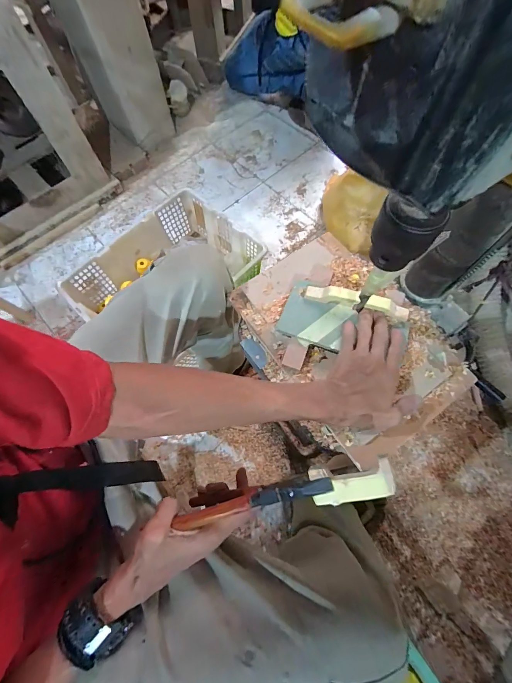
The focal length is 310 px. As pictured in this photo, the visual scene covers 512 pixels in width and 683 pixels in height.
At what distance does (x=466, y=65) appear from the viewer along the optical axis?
0.083 metres

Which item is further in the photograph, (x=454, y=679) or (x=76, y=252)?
(x=76, y=252)

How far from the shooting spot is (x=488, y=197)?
0.346 metres

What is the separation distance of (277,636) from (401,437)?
0.840 ft

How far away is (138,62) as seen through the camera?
1.029 metres

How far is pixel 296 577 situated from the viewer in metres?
0.315

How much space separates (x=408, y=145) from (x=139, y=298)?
0.357 meters

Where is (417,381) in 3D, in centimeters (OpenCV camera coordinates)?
(22.1, 5.5, 42.3)

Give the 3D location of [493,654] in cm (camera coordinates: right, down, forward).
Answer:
(49.4, 65.1, 64.4)

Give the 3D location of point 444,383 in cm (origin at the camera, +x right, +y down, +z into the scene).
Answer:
(25.9, 5.7, 42.6)

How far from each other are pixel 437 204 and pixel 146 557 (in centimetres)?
35.4

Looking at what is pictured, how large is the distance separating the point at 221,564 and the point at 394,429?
0.873ft

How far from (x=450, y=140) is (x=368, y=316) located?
1.074 ft

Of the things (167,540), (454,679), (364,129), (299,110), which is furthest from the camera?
(299,110)

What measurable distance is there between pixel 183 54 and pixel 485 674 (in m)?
2.058

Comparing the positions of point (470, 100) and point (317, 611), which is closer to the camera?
point (470, 100)

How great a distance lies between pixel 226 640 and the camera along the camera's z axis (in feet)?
0.931

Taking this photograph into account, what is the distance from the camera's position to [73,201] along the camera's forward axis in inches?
42.80

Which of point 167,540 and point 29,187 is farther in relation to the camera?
point 29,187

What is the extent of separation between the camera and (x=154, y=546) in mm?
284

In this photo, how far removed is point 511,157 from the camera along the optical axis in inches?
6.03

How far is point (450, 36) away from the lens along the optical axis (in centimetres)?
7.9

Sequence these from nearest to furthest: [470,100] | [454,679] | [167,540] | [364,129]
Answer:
[470,100], [364,129], [167,540], [454,679]
